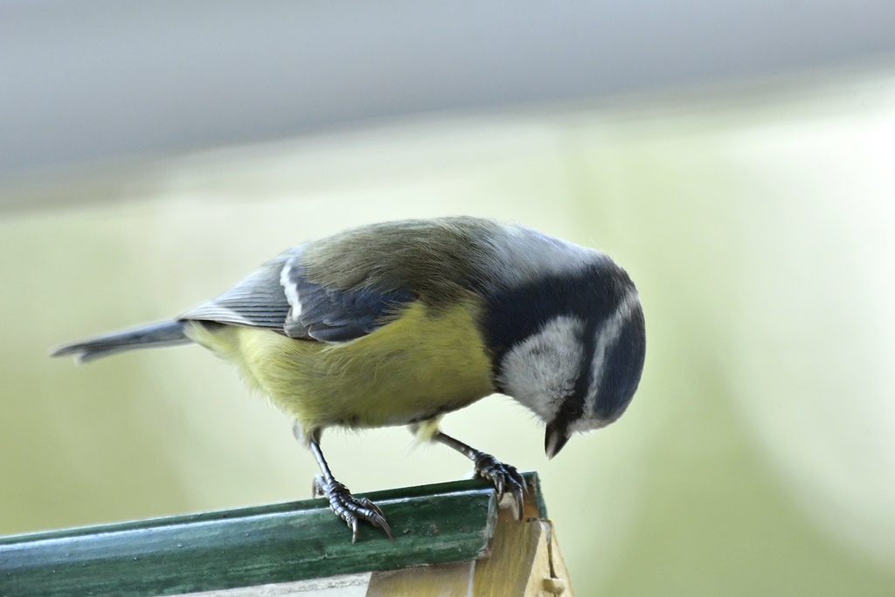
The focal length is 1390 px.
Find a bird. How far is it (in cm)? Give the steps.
Position in the image: (422, 336)
Edges: (51, 355), (641, 332)
Size in pixels = √((641 - 51)² + (355 - 332)²) = 590 px
Physical size ≈ 10.4 cm
Depth = focal length · physical size / size in pixels = 1390 · 10.4 / 590 = 24.5 cm
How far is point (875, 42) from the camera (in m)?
0.226
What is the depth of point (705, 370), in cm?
32.2
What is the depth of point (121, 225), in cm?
35.1
